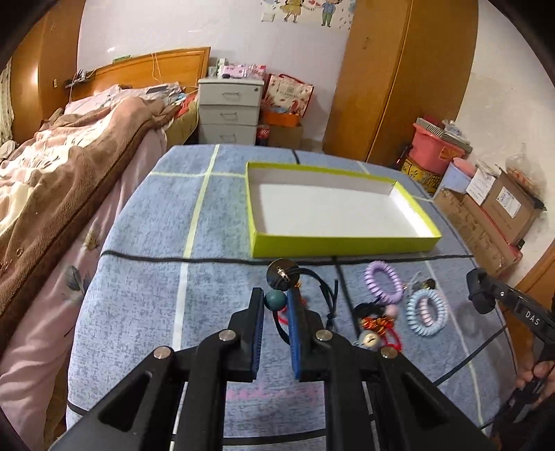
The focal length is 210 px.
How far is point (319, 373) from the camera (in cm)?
6.0
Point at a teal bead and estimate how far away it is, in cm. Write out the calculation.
Pixel: (274, 299)
Edge pixels: (275, 289), (275, 311)
Size in the image = 311 - 289 = 22 px
True size ≈ 1.2 cm
Depth = focal length * true size / size in the image = 210 * 1.2 / 22 = 11.5 cm
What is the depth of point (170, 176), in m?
0.293
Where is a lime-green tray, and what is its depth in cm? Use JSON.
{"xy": [303, 210], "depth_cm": 27.9}
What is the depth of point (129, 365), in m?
0.114
